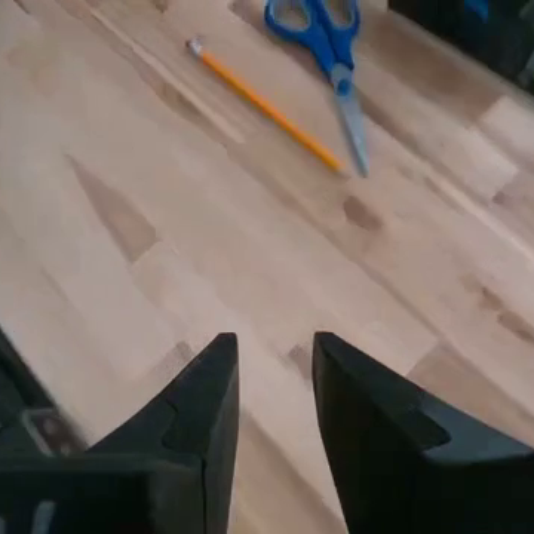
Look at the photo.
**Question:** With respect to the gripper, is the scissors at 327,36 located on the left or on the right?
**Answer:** Right.

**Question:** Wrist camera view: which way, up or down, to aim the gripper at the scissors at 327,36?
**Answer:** Up.

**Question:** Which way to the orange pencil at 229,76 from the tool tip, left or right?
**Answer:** Left.

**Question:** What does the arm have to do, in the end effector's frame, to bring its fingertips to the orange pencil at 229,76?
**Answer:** 1.7 cm to the left, then 6.3 cm up, then 33.6 cm forward.

